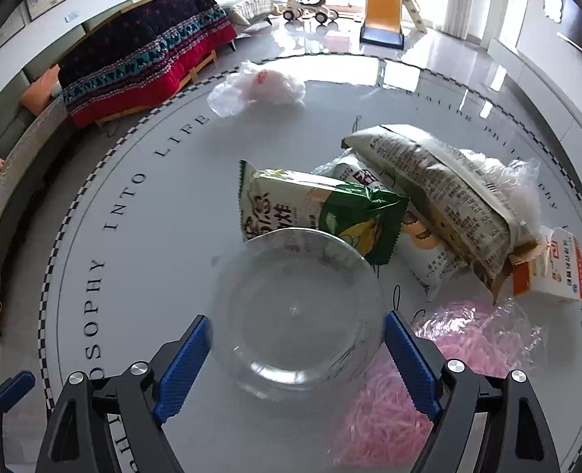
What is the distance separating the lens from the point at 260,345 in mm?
112

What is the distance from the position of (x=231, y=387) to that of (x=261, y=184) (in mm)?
127

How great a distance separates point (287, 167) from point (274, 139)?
0.045 m

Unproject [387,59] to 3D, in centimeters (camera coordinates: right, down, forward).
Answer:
(16.2, -31.0, 32.7)

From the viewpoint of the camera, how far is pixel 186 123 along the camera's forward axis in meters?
0.275

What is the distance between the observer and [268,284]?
0.119 m

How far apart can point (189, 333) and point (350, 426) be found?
11.1cm

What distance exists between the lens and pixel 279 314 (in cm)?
11.6

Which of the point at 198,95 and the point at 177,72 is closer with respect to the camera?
the point at 198,95

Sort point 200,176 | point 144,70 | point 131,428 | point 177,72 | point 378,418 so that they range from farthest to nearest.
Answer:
point 177,72 > point 144,70 > point 200,176 > point 378,418 > point 131,428

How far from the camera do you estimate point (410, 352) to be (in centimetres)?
7.8

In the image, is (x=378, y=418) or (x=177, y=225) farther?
(x=177, y=225)

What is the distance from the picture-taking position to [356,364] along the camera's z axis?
0.102 m

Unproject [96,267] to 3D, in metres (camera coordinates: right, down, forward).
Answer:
(-0.192, 0.027, 0.188)

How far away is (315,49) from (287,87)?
1559mm

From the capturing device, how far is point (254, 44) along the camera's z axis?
4.884 ft

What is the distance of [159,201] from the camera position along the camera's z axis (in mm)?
215

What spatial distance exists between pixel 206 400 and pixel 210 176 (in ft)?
0.618

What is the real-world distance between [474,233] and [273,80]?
25.5cm

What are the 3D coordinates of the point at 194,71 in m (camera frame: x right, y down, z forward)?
(-0.579, -0.991, 1.165)

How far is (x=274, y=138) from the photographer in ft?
0.779

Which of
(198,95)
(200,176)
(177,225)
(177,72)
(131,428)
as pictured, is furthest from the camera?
(177,72)

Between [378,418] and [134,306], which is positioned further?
[134,306]
